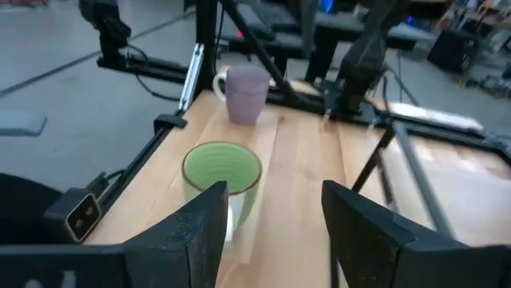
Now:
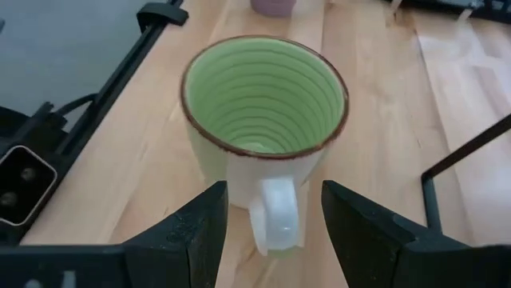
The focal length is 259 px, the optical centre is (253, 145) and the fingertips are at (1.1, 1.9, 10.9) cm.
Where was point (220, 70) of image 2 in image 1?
[204, 156]
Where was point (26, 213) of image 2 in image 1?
[83, 234]
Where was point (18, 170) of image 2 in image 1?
[87, 207]
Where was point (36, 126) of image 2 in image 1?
[95, 184]
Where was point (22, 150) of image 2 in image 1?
[90, 197]
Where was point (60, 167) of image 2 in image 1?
[102, 210]
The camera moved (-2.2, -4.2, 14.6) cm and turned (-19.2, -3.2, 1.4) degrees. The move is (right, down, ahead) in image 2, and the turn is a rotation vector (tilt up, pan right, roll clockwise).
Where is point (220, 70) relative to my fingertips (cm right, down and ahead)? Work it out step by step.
Match in image 1: (204, 156)
Lens distortion: small
With the camera's turn undone = (204, 156) rotated by (19.2, 3.2, -1.4) degrees = (216, 68)
Shift in x = 216 - 220 = -4 px, too small to triangulate
Depth by eye ≈ 14.9 cm
Right of the camera = (x - centre x) × depth / focal length = (220 - 253) × 14.9 / 259 = -1.9 cm
Down from the camera = (y - centre y) × depth / focal length = (70 - 145) × 14.9 / 259 = -4.3 cm
From the fingertips = (right, down, depth) - fingertips = (-1.9, -4.3, 14.9) - (1.1, 1.9, 10.9) = (-3.0, -6.2, 4.0) cm
Would the fingertips close on that exact spot? no
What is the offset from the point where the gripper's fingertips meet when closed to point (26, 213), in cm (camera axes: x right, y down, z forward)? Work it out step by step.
Match in image 1: (83, 234)
Lens distortion: small
With the camera's turn undone = (83, 234) rotated by (19.2, 3.2, -1.4) degrees = (113, 146)
Shift in x = 113 - 26 = 87 px
Pixels from centre = 113 - 253 = -140 px
Depth = (focal length × move right - pixels from centre × move ahead) / shift = (259 × (-2.2) - (-140) × 14.6) / 87 = (-569.8 - (-2044)) / 87 = 1474.2 / 87 = 16.9 cm
Right of the camera ≈ -15.0 cm
Down from the camera ≈ 4.5 cm
From the fingertips = (right, down, depth) - fingertips = (-15.0, 4.5, 16.9) - (1.1, 1.9, 10.9) = (-16.1, 2.6, 6.0) cm
Would the fingertips close on that exact spot? no
